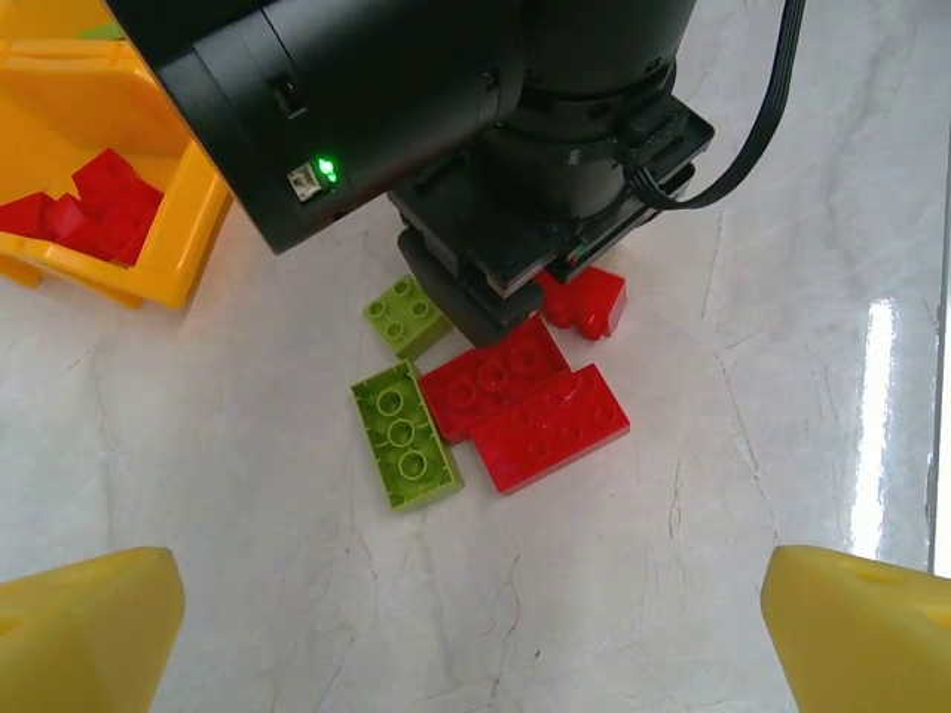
Q1. On a mirror-reversed display of this view, which side of the red lego at (572, 416) would the long lime green brick at (413, 459) show up on, left or right?
A1. right

Q2. Which sideways nudge to the red lego at (572, 416) is the risky one with the long lime green brick at (413, 459) nearby, left or right from the camera's view?
A2. left

